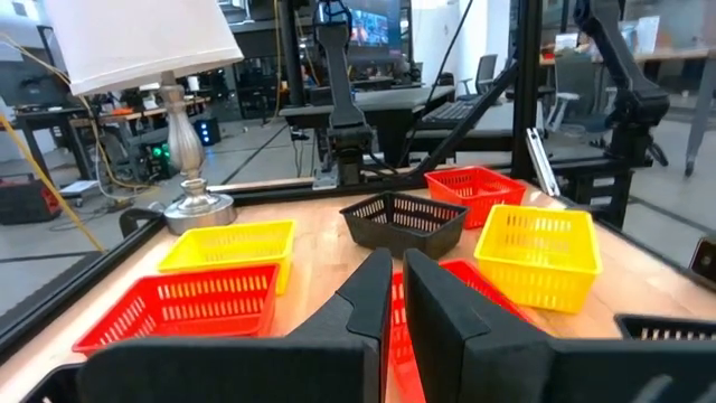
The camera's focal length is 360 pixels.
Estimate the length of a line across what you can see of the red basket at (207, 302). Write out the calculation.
Physical size ≈ 15.3 cm
Edges: (102, 318), (274, 297)
Apparent size = √((274 − 102)² + (318 − 297)²) = 173 px
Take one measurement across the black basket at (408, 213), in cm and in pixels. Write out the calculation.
Physical size ≈ 16.5 cm
Edges: (341, 213), (459, 238)
Apparent size = √((459 − 341)² + (238 − 213)²) = 121 px
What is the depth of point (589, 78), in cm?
338.0
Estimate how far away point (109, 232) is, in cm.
304.8
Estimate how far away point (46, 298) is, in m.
0.43
